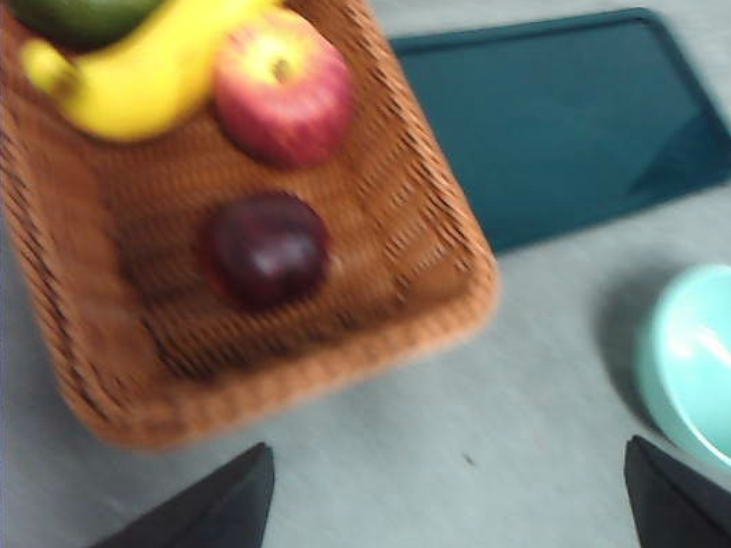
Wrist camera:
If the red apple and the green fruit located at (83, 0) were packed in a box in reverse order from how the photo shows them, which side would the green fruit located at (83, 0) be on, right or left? right
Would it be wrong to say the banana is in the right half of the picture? yes
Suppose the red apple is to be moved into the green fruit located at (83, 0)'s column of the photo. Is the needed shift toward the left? yes
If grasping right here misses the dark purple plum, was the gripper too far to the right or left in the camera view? right
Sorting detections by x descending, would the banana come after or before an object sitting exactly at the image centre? after
